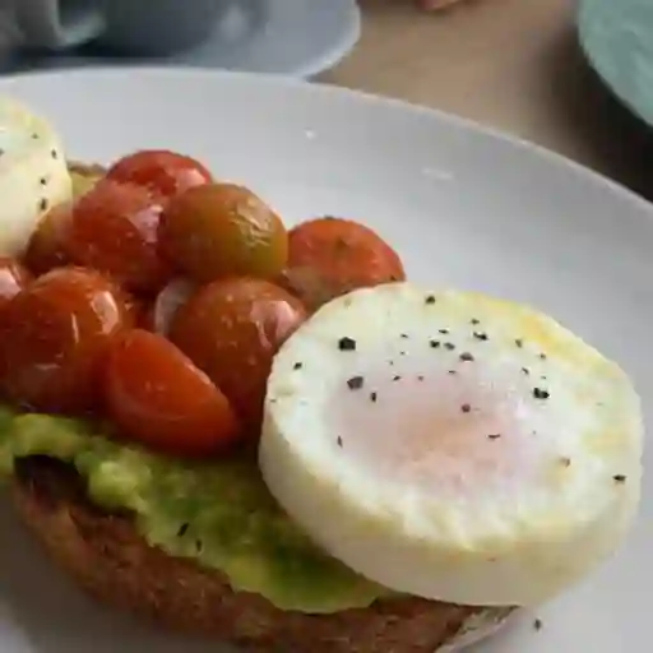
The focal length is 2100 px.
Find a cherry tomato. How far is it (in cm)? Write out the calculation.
Position in the image: (237, 337)
Edge pixels: (236, 278), (248, 426)
Size in pixels = √((248 − 236)² + (426 − 278)²) = 148 px
Physical size ≈ 2.9 cm
Depth = focal length × physical size ÷ size in pixels = 2100 × 2.9 ÷ 148 = 41.1 cm
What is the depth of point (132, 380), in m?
0.405
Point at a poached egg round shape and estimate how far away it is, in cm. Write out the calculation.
Position in the image: (454, 444)
Edge pixels: (271, 387), (638, 498)
Size in pixels = √((638 − 271)² + (498 − 387)²) = 383 px
Physical size ≈ 7.2 cm
Depth = focal length × physical size ÷ size in pixels = 2100 × 7.2 ÷ 383 = 39.5 cm
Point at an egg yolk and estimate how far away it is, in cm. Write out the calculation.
Position in the image: (436, 430)
Edge pixels: (329, 407), (541, 450)
Size in pixels = √((541 − 329)² + (450 − 407)²) = 216 px
Physical size ≈ 4.1 cm
Depth = focal length × physical size ÷ size in pixels = 2100 × 4.1 ÷ 216 = 39.9 cm
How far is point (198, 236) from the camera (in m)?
0.429
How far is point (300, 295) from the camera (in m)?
0.436
